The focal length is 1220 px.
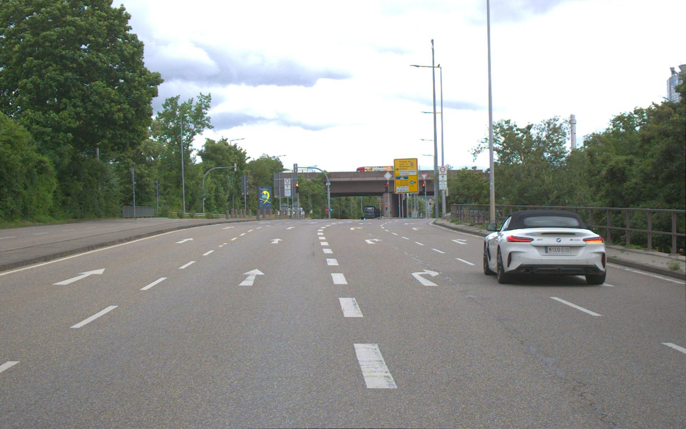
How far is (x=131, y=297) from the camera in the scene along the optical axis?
748 inches

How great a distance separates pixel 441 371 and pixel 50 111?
232ft

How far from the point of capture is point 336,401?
30.7ft

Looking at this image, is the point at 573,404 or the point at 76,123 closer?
the point at 573,404

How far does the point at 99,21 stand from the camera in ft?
251

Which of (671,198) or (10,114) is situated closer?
(671,198)

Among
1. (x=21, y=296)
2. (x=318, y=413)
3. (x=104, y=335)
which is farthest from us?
(x=21, y=296)

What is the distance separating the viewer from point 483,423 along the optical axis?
8520 mm

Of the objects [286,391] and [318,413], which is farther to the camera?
[286,391]

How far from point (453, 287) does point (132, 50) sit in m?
60.2

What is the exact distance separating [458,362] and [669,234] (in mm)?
21103

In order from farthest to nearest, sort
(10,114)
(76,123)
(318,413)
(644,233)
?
1. (76,123)
2. (10,114)
3. (644,233)
4. (318,413)

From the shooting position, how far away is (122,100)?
7721 centimetres

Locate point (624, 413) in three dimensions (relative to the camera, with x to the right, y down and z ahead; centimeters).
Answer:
(205, 147, 887)

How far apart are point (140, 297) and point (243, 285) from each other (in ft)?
10.4

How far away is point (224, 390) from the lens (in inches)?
387

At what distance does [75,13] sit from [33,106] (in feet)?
22.8

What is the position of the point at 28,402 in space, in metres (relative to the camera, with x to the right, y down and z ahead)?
(-2.36, 1.44, 9.24)

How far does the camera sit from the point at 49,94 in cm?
7648

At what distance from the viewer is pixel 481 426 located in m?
8.40

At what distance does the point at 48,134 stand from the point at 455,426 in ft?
229

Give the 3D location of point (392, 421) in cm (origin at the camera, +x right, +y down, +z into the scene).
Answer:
(36, 144, 844)

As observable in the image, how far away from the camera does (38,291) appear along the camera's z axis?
20114 mm
